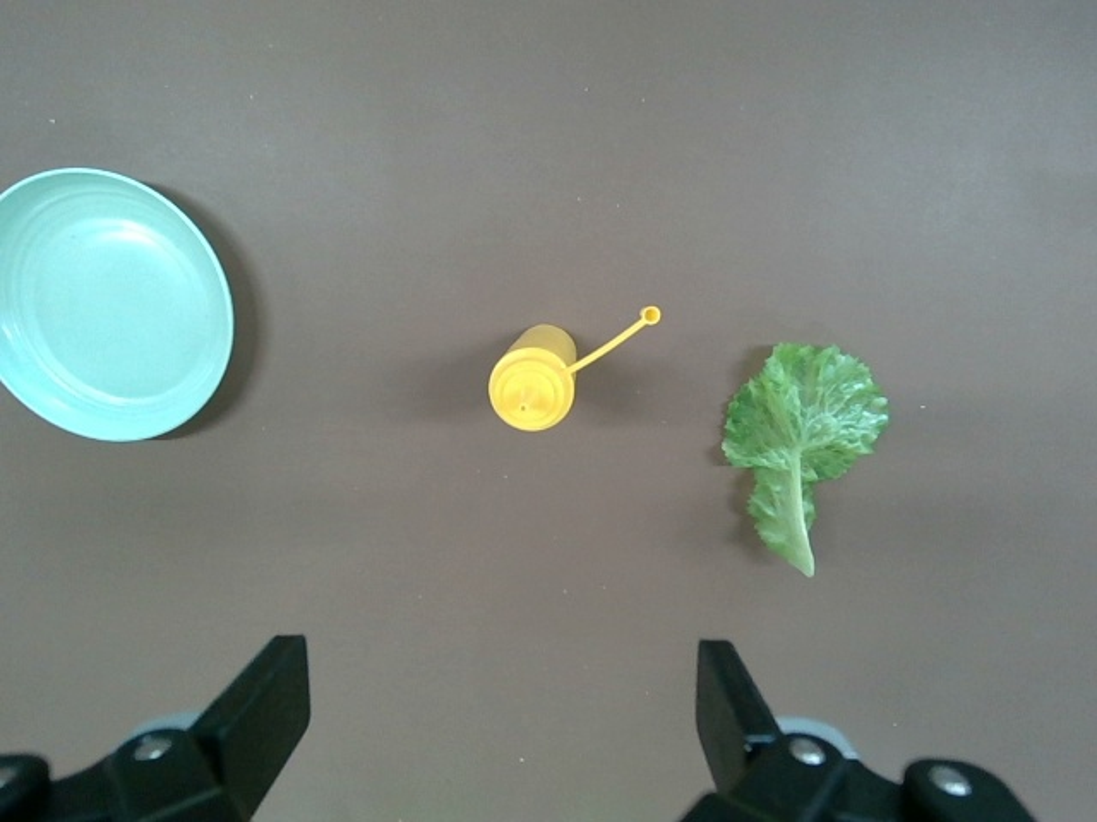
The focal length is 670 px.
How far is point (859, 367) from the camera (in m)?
0.491
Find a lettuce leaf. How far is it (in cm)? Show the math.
Location: (809, 415)
Edges: (755, 521), (839, 349)
Apparent span = sqrt((839 - 755)^2 + (521 - 349)^2) = 191 px
Actual span: about 14.3 cm
Depth = focal length * actual span / apparent span = 670 * 14.3 / 191 = 50.2 cm
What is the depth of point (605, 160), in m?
0.470
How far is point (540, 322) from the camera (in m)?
0.498
